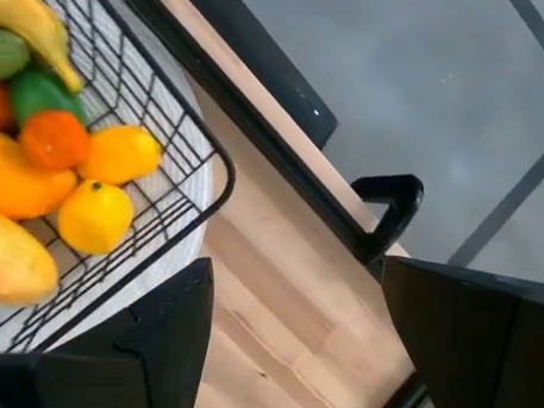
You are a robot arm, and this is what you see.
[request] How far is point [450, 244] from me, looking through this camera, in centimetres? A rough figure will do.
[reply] 140 centimetres
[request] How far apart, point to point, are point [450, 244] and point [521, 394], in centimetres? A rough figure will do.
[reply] 148 centimetres
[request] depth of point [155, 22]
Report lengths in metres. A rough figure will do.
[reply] 0.33 metres
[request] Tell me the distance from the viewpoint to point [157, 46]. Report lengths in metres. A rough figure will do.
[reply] 0.34 metres
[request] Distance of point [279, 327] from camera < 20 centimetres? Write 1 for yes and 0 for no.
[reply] 0
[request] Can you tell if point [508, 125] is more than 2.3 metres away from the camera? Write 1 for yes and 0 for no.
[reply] 0
